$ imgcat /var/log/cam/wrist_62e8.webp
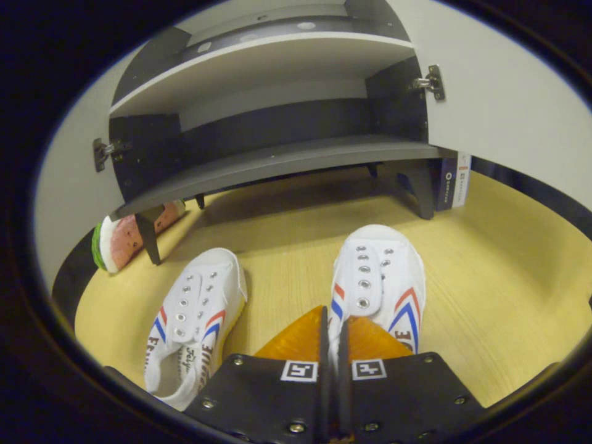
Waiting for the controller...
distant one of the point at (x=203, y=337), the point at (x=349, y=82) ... The point at (x=349, y=82).
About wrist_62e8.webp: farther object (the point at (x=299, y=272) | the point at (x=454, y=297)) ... The point at (x=299, y=272).
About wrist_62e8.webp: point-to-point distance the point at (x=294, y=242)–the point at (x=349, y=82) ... 33.1 centimetres.
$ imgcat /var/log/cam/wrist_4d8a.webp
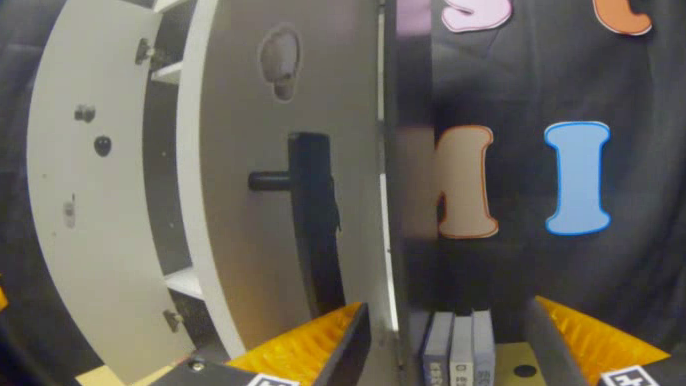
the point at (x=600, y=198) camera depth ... 58.6 centimetres.
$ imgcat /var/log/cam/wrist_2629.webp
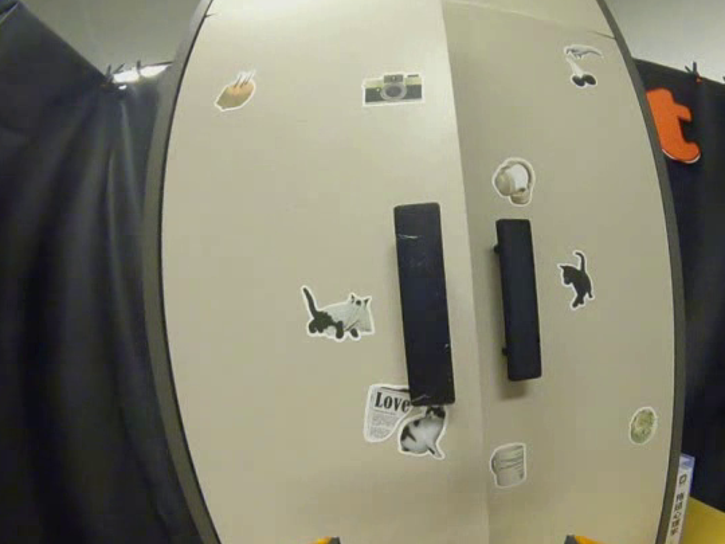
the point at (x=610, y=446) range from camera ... 34.5 centimetres.
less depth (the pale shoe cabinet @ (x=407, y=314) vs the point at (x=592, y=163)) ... The pale shoe cabinet @ (x=407, y=314).
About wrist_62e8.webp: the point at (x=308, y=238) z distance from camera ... 19.8 centimetres.
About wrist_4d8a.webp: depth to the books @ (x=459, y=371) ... 40.9 centimetres.
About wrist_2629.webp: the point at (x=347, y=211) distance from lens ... 27.8 centimetres.
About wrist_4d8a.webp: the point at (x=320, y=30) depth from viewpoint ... 20.7 centimetres.
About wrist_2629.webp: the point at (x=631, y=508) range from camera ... 34.4 centimetres.
